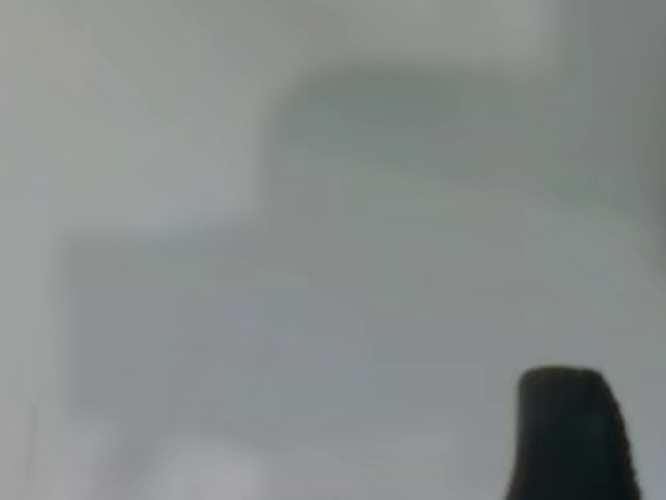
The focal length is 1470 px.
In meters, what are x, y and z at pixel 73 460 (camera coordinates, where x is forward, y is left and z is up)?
(0.167, 0.029, -0.023)

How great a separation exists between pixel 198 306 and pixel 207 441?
0.053 feet

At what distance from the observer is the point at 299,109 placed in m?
0.150

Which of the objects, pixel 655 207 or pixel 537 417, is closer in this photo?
pixel 537 417

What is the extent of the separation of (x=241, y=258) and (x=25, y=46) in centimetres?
3.1

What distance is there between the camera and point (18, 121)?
153mm

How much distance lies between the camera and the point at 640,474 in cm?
16.1

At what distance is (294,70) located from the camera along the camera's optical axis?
14.8cm

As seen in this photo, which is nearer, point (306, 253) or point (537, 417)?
point (537, 417)

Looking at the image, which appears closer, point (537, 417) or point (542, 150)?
point (537, 417)

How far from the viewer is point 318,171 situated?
152mm

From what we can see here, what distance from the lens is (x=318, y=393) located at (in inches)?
6.35

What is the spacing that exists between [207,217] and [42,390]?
0.092ft

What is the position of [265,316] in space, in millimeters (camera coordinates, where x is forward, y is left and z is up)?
(159, 7, -7)

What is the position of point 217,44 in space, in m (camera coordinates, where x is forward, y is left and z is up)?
(0.148, 0.012, 0.021)

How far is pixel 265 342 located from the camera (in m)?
0.160

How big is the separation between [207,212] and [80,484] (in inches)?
1.43

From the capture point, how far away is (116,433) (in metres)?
0.166

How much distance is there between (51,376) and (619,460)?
0.075 m

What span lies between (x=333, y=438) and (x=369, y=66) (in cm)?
4.3

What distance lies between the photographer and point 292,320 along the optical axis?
0.520ft
